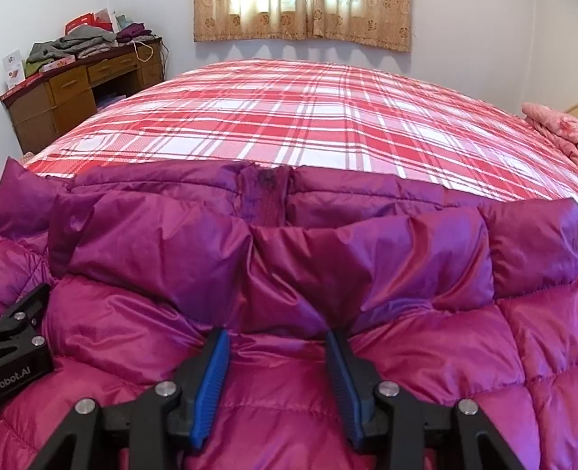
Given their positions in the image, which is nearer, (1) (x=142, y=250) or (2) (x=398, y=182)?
(1) (x=142, y=250)

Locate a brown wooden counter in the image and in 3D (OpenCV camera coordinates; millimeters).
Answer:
(69, 92), at (-1074, -770, 929)

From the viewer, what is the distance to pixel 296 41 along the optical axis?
146.3 centimetres

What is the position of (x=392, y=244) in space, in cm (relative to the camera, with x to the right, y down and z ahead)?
(4.1, 0.3, 10.5)

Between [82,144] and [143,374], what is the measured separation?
0.375 meters

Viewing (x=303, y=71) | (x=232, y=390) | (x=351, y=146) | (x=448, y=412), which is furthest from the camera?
(x=303, y=71)

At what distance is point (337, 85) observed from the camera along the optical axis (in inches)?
20.94

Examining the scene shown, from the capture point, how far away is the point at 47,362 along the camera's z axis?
0.077 meters

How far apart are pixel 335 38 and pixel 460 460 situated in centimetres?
184.2

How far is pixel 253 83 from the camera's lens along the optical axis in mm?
528

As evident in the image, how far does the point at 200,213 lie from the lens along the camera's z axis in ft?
0.381

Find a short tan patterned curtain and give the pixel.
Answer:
[302,0]

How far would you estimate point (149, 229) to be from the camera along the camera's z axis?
110 mm

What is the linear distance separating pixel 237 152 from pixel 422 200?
0.185m

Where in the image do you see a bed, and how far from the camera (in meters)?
[327, 107], 0.382 meters

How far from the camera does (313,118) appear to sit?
336 mm

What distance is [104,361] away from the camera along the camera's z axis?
8.1 centimetres

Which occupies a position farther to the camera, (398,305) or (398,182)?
(398,182)

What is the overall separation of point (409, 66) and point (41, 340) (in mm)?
1944

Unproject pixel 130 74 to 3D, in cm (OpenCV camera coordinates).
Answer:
(-100.4, -110.1, 138.1)
